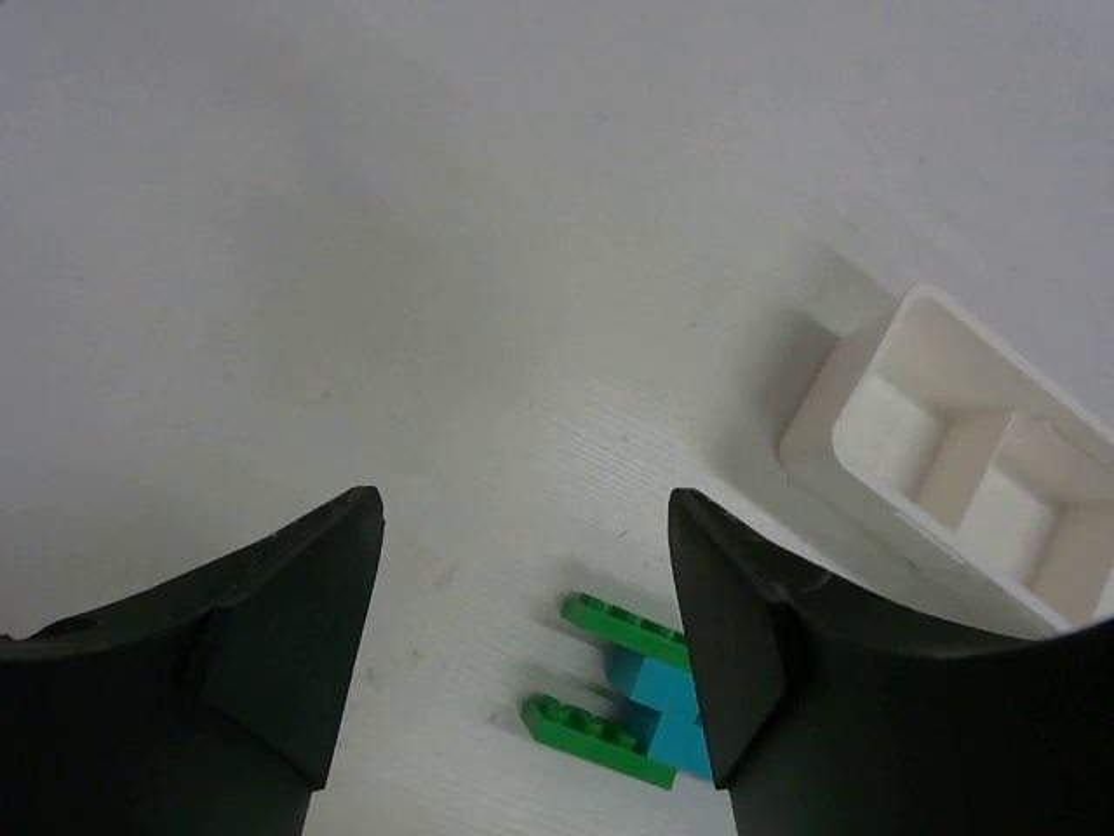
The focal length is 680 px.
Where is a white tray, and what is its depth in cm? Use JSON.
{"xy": [930, 434], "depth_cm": 36.0}
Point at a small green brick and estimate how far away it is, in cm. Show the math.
Location: (570, 730)
Edges: (523, 711), (676, 770)
Size in pixels = √((676 - 523)² + (770 - 711)²) = 164 px
Actual size ≈ 6.8 cm
Distance from the camera = focal length × actual size / size in pixels = 680 × 6.8 / 164 = 28.2 cm
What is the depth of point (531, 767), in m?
0.297
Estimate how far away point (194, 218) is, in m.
0.290
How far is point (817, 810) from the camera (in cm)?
7.4
